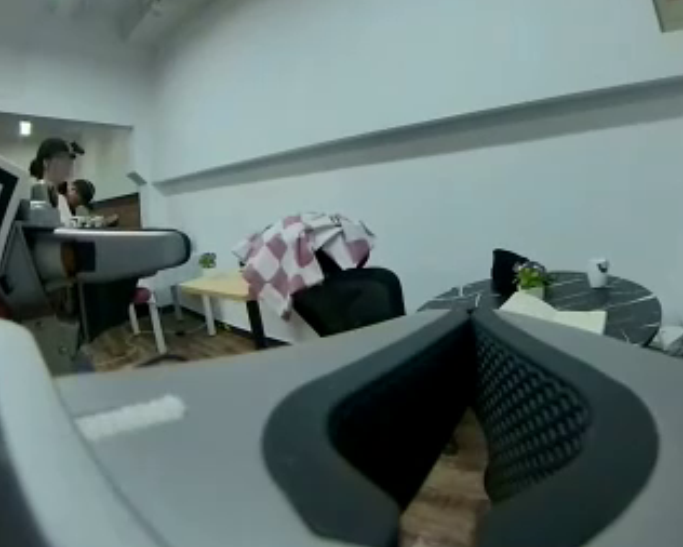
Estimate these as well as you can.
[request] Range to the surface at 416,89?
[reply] Around 1.351 m
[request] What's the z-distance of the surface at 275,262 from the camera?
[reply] Around 1.032 m
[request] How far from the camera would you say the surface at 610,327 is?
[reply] Around 0.678 m
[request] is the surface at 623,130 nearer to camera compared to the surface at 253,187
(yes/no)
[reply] Yes
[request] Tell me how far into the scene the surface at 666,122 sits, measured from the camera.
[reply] Around 0.769 m
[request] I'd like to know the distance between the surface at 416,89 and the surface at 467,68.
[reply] Around 0.282 m
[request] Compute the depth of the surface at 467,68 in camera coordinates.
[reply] Around 1.152 m
